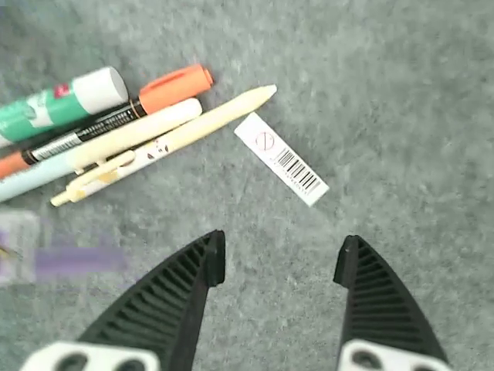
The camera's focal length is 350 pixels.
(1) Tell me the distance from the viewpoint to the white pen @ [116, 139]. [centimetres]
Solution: 18.9 cm.
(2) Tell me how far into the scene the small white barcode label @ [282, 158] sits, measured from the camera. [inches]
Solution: 7.3 in.
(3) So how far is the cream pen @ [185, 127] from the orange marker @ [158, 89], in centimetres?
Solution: 2.4 cm.
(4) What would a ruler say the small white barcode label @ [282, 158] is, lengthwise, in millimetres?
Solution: 58 mm.
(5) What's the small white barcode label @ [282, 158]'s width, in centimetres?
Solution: 1.6 cm.
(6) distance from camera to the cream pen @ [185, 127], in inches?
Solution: 7.5 in.
